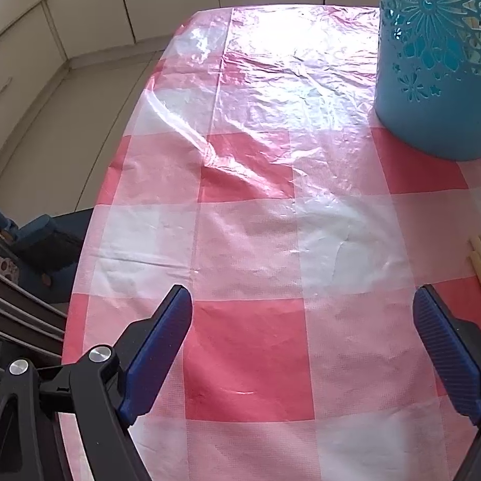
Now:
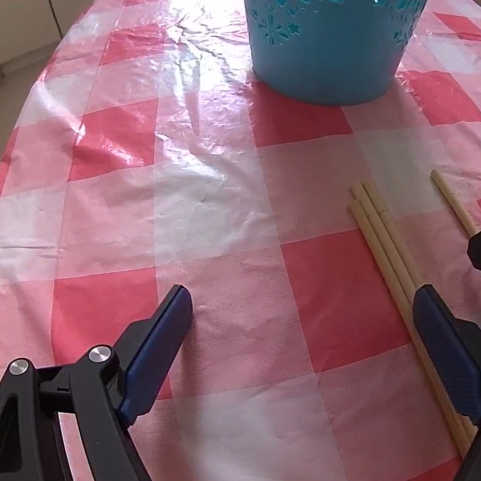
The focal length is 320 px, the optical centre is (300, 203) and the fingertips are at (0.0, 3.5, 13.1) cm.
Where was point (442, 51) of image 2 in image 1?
out of view
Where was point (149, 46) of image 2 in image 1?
[269, 74]
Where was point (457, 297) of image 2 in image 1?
out of view
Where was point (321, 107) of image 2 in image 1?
[440, 160]
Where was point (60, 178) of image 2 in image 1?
[188, 198]
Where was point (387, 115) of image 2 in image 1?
out of view
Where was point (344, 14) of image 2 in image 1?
out of view
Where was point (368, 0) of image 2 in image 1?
out of view
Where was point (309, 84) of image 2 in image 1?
[435, 139]
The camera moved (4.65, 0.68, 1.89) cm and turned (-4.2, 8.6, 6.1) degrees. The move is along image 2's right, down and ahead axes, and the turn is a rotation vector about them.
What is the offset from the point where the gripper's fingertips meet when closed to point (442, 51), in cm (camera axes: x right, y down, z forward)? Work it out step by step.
Same point in image 1: out of view, so can't triangulate
Depth ~ 24.2 cm
Right of the camera ~ 12.7 cm
Down from the camera ~ -13.6 cm
Offset = (right, down, depth) - fingertips = (12.7, -13.6, 24.2) - (0.0, 3.5, 13.1) = (12.7, -17.1, 11.1) cm
Is that point where the fingertips would close? no
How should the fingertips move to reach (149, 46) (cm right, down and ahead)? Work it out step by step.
Same point in image 1: (269, 74)
Lens distortion: too large to triangulate
Depth ~ 21.2 cm
Right of the camera ~ -12.0 cm
Down from the camera ~ -12.5 cm
Offset = (right, down, depth) - fingertips = (-12.0, -12.5, 21.2) - (0.0, 3.5, 13.1) = (-12.0, -16.0, 8.1) cm
Is that point where the fingertips would close? no
